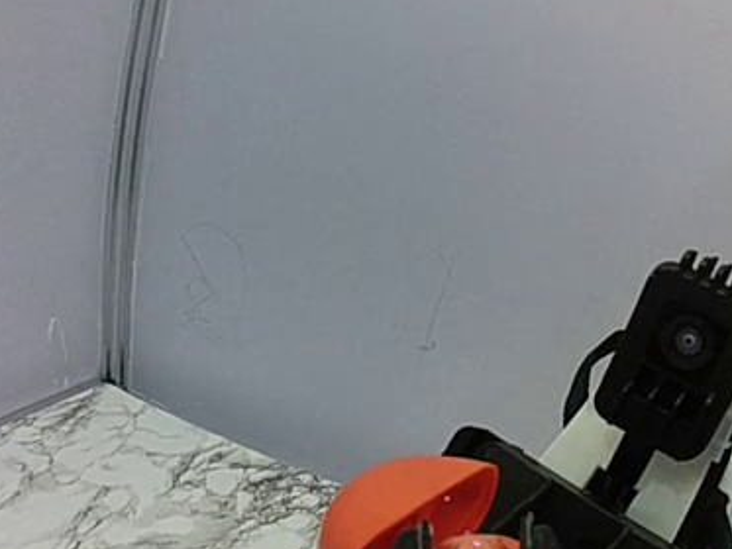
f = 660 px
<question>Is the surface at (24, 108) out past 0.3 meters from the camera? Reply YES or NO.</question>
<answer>YES</answer>
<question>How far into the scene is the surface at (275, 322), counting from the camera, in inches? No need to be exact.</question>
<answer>32 inches</answer>
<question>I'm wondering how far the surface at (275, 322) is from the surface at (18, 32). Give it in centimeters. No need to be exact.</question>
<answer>46 centimeters</answer>
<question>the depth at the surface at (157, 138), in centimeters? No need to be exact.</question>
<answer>84 centimeters</answer>
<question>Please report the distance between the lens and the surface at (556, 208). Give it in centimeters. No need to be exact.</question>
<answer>64 centimeters</answer>
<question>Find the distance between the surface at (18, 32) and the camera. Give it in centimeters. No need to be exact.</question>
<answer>65 centimeters</answer>
